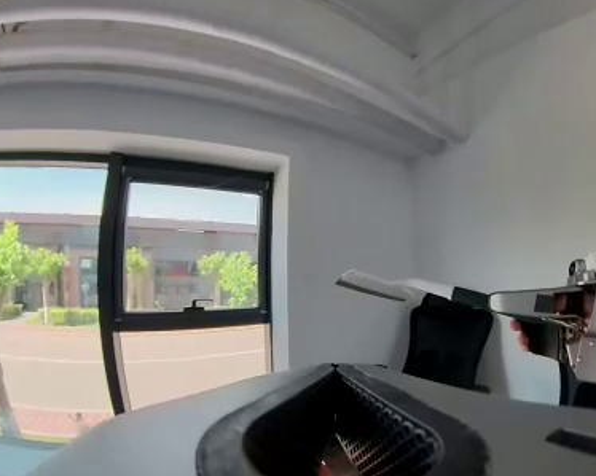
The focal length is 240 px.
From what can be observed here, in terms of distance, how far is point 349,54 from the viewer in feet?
4.471

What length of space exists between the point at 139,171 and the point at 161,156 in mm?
149

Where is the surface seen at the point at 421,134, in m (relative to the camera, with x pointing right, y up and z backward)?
(0.803, 0.701, -1.410)

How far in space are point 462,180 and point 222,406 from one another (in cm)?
173.3

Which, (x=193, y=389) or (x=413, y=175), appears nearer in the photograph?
(x=193, y=389)

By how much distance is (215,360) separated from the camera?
4.503ft

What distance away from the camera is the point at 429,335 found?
1.301 meters

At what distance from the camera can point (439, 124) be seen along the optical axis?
1237 millimetres

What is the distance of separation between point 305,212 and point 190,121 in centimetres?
77.0

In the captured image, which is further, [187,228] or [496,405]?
[187,228]

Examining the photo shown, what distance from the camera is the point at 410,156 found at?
5.692 feet

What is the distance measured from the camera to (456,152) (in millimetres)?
1385

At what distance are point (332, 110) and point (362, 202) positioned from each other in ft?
2.010

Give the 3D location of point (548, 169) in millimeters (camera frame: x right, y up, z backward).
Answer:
(1254, 367, -824)

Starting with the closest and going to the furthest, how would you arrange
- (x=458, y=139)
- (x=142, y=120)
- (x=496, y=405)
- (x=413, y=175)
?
(x=496, y=405), (x=142, y=120), (x=458, y=139), (x=413, y=175)

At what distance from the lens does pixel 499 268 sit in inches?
42.76

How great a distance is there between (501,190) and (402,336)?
120.9 cm

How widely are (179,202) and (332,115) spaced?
3.412 feet

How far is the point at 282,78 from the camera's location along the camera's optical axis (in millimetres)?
1013

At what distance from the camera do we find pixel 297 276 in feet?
4.233

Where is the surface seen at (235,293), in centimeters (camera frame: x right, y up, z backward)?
(-40.3, -35.1, -150.9)

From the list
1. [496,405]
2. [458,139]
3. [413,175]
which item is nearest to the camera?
[496,405]

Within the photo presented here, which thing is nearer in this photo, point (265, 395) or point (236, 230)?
point (265, 395)
